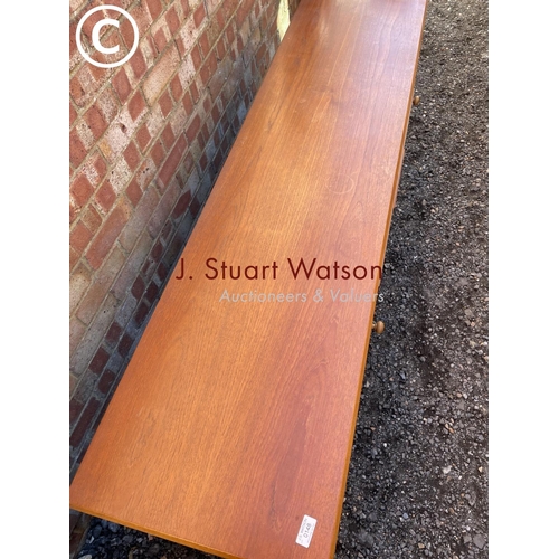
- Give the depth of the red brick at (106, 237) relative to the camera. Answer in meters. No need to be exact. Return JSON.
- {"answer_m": 1.7}
